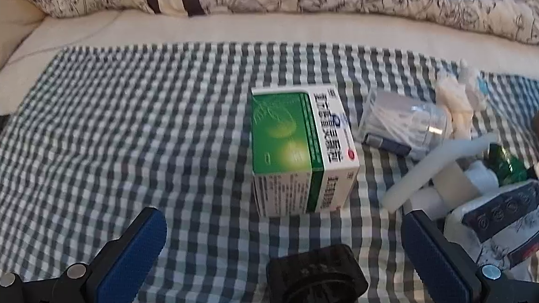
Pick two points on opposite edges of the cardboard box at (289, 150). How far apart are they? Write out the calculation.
Real size: about 7.4 cm
Edge pixels: (252, 153), (354, 147)
Apparent size = sqrt((354 - 252)^2 + (153 - 147)^2) = 102 px
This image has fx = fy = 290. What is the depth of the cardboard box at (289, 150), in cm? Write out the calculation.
Depth = focal length * real size / apparent size = 290 * 7.4 / 102 = 21.0 cm
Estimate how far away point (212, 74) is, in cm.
37.3
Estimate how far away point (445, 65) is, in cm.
36.8
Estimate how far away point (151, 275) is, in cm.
21.5
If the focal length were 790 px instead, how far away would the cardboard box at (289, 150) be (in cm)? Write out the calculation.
Depth = focal length * real size / apparent size = 790 * 7.4 / 102 = 57.3 cm
